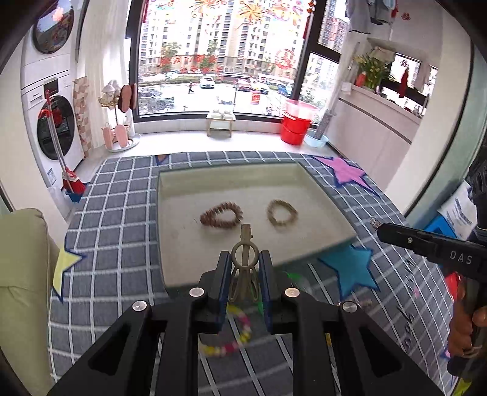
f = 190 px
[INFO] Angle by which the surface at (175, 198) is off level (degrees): 0
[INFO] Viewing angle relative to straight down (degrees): 49
